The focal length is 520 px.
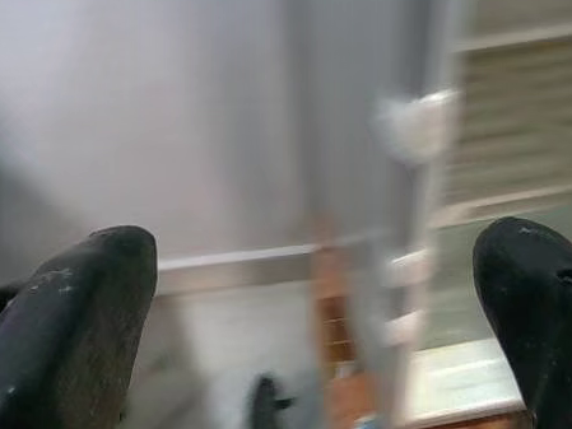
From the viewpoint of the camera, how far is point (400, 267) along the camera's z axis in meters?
0.382

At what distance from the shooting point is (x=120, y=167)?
83.7cm

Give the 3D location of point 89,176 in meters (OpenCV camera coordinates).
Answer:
(-0.320, -0.062, 0.842)

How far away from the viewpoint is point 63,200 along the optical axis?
0.864 metres

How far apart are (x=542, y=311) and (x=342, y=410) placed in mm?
619

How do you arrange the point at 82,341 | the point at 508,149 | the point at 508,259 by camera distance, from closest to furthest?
1. the point at 82,341
2. the point at 508,259
3. the point at 508,149

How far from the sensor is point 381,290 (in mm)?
420

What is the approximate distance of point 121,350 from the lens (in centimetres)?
8.2

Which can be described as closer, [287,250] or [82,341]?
[82,341]

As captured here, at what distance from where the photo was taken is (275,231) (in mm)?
946

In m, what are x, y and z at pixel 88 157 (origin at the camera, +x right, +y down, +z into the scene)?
(-0.314, -0.091, 0.822)

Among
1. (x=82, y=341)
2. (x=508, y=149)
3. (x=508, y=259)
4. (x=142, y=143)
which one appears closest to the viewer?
(x=82, y=341)

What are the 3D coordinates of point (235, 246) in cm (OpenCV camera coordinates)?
(-9.5, 6.0, 96.3)

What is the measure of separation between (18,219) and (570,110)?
836 millimetres

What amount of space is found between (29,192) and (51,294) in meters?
0.878

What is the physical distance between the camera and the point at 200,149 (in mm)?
833

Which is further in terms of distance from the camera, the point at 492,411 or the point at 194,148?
the point at 194,148

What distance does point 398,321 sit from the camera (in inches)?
16.83

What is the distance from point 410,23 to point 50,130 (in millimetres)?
684

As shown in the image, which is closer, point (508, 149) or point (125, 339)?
point (125, 339)

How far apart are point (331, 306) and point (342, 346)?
0.087m

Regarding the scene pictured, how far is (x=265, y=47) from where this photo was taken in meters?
0.759

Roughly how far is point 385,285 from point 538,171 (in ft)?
0.648
